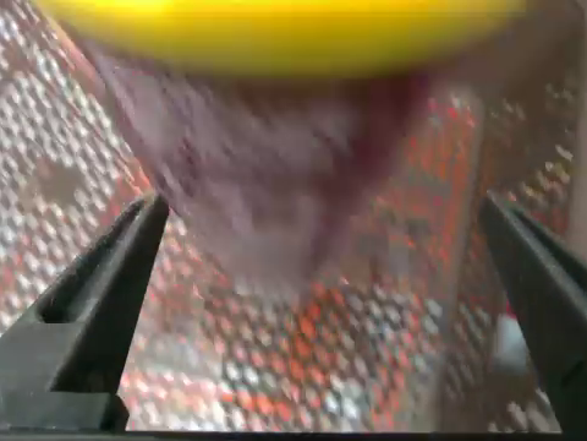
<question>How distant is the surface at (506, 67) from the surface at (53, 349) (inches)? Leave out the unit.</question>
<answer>10.4</answer>
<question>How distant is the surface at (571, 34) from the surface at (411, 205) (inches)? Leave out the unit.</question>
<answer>4.7</answer>
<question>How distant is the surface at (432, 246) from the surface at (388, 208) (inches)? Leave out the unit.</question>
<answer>1.3</answer>
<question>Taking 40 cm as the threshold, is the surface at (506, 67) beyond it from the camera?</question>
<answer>No</answer>
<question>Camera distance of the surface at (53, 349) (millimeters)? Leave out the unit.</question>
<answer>73</answer>
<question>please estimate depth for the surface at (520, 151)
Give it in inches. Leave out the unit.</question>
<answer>8.8</answer>
